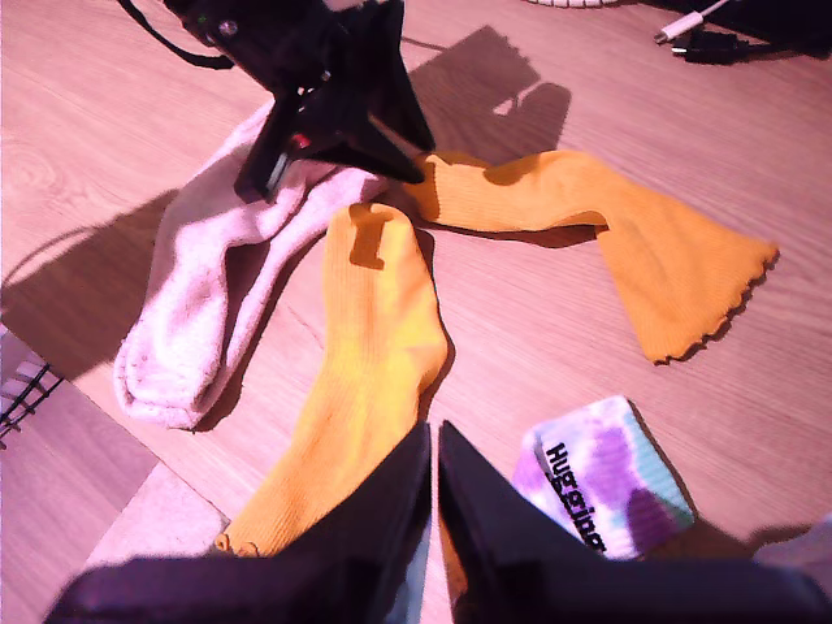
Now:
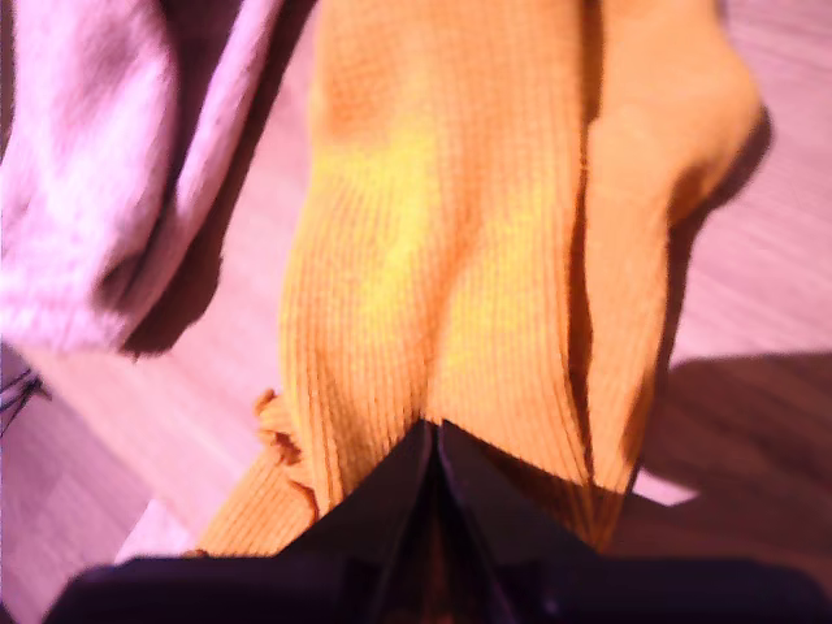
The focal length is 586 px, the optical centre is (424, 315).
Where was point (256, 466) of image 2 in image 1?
[258, 479]
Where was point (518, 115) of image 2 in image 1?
[375, 340]
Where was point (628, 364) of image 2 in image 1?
hidden
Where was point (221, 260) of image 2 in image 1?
[241, 387]
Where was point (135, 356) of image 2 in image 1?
[194, 431]
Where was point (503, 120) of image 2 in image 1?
[370, 342]
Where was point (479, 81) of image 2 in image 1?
[361, 327]
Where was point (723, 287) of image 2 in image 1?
[447, 409]
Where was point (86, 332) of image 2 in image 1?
[182, 418]
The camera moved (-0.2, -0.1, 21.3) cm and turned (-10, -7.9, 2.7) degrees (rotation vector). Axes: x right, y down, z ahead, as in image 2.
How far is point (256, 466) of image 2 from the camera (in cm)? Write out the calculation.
In image 1: (258, 479)
Lens distortion: small
Without the rotation = (258, 479) rotated by (10, 7.9, -2.7) degrees = (352, 375)
Shift in x = 352 - 256 = 96 px
Pixels from centre = 352 - 424 = -72 px
Depth = (focal length * move right - pixels from centre * move ahead) / shift = (586 * (-0.2) - (-72) * 21.3) / 96 = (-117.2 - (-1533.6)) / 96 = 1416.4 / 96 = 14.8 cm
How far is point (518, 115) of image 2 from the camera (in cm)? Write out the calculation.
In image 1: (375, 340)
Lens distortion: small
Without the rotation = (375, 340) rotated by (10, 7.9, -2.7) degrees = (455, 238)
Shift in y = 238 - 115 = 123 px
Pixels from centre = 238 - 315 = -77 px
Depth = (focal length * move down - pixels from centre * move ahead) / shift = (586 * (-0.1) - (-77) * 21.3) / 123 = (-58.6 - (-1640.1)) / 123 = 1581.5 / 123 = 12.9 cm
